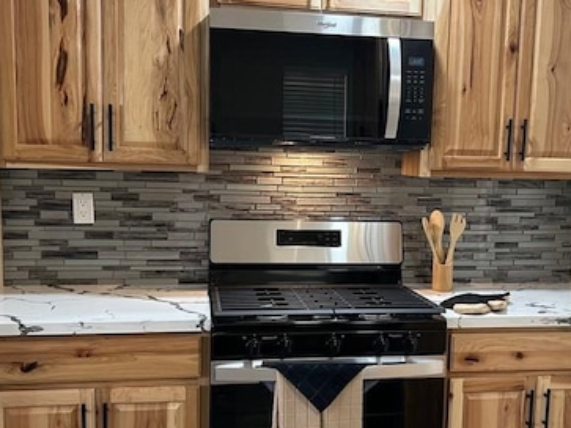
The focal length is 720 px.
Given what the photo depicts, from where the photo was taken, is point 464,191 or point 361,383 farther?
point 464,191

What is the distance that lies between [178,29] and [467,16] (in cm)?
105

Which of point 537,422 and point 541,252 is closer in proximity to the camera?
point 537,422

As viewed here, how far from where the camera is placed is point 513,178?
9.17 ft

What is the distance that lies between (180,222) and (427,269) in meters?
1.04

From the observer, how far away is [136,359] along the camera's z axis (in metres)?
2.32

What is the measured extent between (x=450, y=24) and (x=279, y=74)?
68 cm

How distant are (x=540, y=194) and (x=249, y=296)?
4.47 feet

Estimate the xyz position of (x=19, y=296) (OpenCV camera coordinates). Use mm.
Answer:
(-938, 296, 2634)

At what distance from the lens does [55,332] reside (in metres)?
2.27

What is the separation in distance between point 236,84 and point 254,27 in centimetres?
20

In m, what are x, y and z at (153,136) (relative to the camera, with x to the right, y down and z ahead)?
(-0.46, -0.27, 2.59)

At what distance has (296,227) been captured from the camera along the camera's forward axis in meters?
2.86

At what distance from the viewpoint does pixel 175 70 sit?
8.43 feet

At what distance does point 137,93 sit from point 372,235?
3.44 ft

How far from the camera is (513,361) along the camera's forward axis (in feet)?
8.01

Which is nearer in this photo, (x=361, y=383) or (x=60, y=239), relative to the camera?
(x=361, y=383)

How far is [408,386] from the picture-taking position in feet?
7.75

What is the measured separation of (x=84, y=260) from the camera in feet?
9.39

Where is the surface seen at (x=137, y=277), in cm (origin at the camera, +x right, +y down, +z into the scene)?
(-58, 25, 289)

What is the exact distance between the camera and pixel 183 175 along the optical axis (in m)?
2.88
